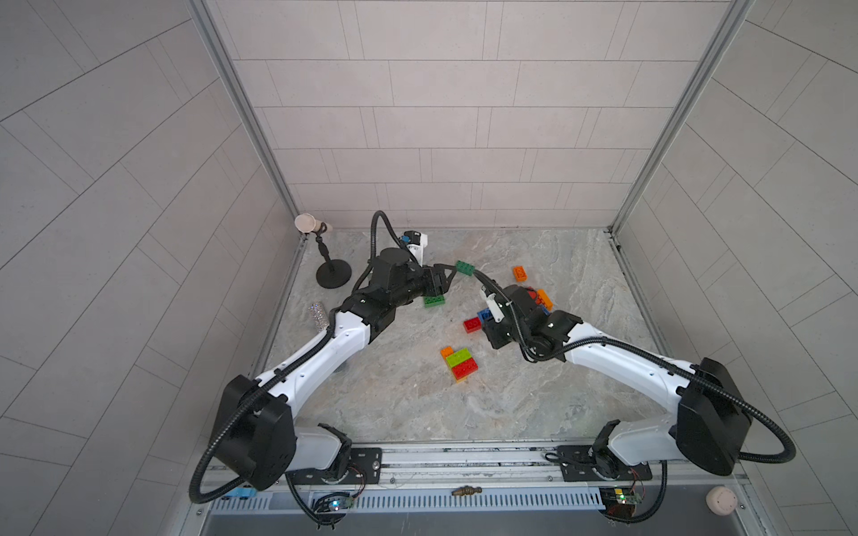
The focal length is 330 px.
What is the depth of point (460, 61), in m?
0.820
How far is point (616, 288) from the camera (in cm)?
104.6
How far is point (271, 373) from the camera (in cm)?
43.8
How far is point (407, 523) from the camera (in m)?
0.670
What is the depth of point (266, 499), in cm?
69.4
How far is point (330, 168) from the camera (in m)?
1.047
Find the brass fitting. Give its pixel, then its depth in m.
(466, 490), 0.694 m
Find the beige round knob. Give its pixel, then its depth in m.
(720, 500), 0.674 m
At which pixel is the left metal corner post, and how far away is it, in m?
(202, 9), 0.717 m
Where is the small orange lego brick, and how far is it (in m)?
(520, 276), 1.064 m
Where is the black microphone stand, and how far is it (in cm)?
(334, 274), 106.6 cm
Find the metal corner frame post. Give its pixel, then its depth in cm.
(736, 11), 71.9 cm
